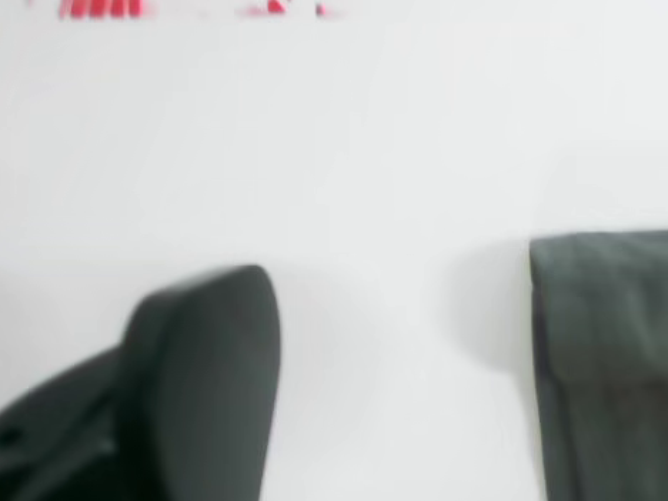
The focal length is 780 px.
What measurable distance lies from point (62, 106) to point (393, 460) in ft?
0.390

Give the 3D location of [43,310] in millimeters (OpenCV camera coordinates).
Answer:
(-67, 16, 204)

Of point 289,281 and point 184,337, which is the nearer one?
point 184,337

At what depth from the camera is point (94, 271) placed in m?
0.201

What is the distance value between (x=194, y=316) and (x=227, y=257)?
0.312 feet

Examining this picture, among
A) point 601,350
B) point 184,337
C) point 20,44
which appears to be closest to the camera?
point 184,337

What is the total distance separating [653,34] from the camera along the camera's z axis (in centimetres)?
16.9

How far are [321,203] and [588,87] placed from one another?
0.066 metres

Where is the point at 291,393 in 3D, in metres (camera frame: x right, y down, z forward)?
(-0.009, 0.033, 0.179)

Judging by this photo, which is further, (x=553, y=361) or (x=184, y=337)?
(x=553, y=361)

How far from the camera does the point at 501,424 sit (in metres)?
0.161

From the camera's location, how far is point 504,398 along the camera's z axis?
0.533 feet

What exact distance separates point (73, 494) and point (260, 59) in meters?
0.138

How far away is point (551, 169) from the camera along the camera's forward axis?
0.170m

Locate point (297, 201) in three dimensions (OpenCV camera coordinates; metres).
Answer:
(-0.007, -0.011, 0.187)

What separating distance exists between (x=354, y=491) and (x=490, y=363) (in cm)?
4.1

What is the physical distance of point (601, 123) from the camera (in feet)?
0.553

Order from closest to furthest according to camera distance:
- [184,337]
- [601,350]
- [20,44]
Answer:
[184,337]
[601,350]
[20,44]

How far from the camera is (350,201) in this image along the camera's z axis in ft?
0.601

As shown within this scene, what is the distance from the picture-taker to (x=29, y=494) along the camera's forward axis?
0.074 meters

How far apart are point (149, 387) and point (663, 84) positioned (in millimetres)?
132

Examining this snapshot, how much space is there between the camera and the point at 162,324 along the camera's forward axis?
3.50 inches
